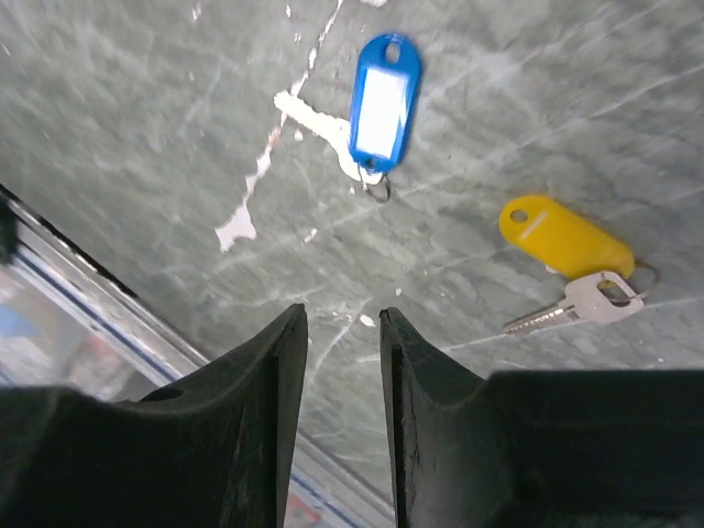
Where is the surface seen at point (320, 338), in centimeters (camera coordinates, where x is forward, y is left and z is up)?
(24.5, 2.2, -4.4)

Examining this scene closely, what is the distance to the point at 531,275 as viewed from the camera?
0.548 feet

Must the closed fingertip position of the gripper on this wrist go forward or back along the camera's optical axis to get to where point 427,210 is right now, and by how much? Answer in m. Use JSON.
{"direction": "forward", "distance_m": 0.021}

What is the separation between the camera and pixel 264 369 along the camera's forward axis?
0.089 metres

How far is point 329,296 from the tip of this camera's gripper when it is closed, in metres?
0.074

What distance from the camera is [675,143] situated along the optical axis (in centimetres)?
12.4

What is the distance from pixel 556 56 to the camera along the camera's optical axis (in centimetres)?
12.5

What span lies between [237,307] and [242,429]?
20.8 centimetres

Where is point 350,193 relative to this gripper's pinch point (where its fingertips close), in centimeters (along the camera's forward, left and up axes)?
(3.2, 0.1, 4.5)

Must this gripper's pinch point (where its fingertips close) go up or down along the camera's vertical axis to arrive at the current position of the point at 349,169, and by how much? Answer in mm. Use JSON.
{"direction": "up", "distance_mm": 54}

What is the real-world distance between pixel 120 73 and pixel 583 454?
0.234 m

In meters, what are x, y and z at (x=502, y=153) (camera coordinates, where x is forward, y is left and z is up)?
(0.147, -0.048, 0.037)

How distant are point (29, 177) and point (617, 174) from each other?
336 millimetres

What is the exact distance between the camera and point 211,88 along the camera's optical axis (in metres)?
0.182

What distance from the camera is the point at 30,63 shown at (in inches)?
8.72

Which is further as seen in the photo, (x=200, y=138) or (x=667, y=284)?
(x=200, y=138)

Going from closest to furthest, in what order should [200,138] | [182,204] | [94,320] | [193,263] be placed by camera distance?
[200,138] < [182,204] < [193,263] < [94,320]

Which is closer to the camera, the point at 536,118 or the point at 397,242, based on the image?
the point at 536,118

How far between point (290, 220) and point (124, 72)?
10.2cm

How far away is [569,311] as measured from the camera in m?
0.168

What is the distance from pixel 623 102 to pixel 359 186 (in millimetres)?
95

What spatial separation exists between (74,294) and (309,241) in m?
0.255

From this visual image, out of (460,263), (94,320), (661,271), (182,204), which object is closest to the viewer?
(661,271)

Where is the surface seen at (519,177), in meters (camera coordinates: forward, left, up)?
(0.148, -0.055, 0.029)

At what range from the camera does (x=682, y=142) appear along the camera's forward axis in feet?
0.404

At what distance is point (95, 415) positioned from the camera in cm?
3.4

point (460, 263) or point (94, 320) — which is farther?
point (94, 320)
